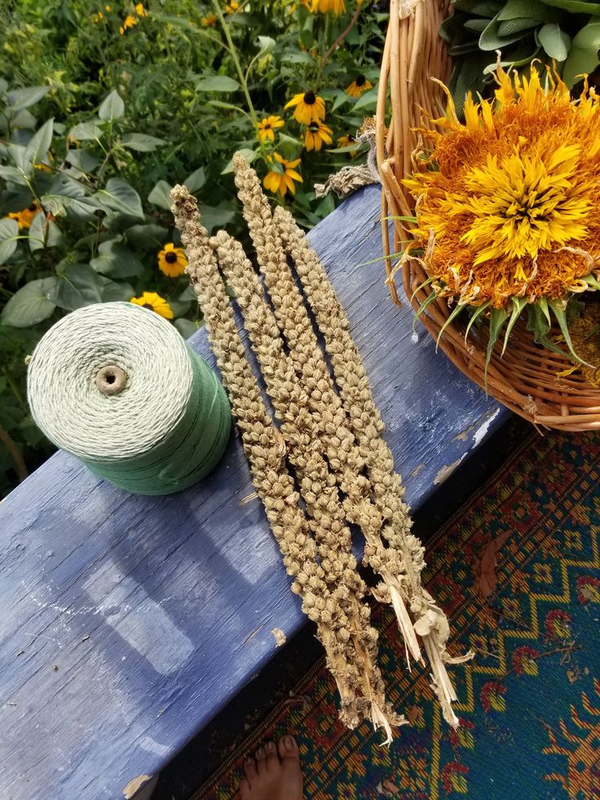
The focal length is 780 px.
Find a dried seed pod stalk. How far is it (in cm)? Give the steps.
Pixel: (273, 476)
Edge pixels: (183, 187), (387, 737)
Apparent size = √((387 - 183)² + (737 - 187)²) = 587 px
Real size ≈ 40.2 cm
Distance = focal length · real size / apparent size = 780 · 40.2 / 587 = 53.4 cm
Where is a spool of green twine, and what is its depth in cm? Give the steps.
Pixel: (129, 399)
Edge pixels: (46, 333), (213, 466)
Apparent size = √((213 - 46)² + (466 - 333)²) = 213 px
Real size ≈ 12.3 cm
Distance = focal length · real size / apparent size = 780 · 12.3 / 213 = 45.0 cm
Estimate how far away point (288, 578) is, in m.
0.54
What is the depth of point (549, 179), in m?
0.44
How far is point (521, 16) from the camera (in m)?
0.49
